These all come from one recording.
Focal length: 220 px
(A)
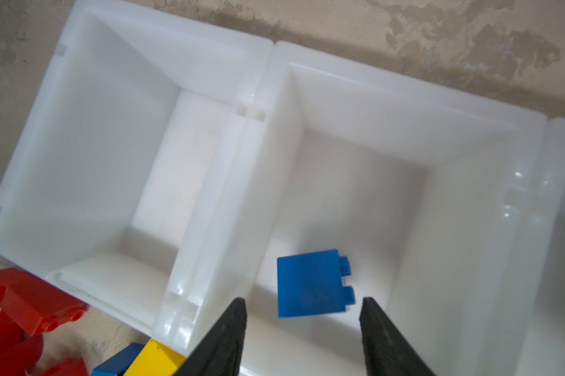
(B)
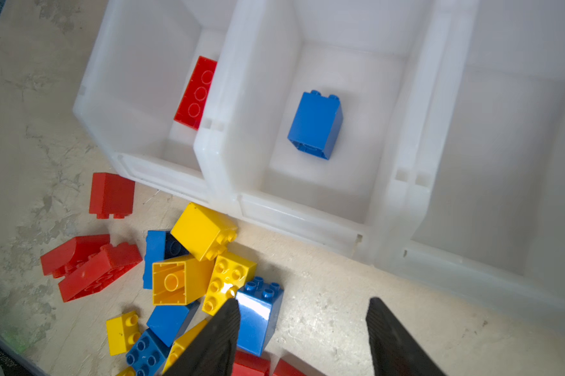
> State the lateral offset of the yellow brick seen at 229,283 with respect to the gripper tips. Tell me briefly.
2.5 inches to the left.
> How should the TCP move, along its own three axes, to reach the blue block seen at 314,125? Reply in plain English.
Roughly 0.4 inches to the right, 2.1 inches up and 4.4 inches forward.
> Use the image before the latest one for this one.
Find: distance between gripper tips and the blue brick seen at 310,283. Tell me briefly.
Around 1.4 inches to the blue brick seen at 310,283.
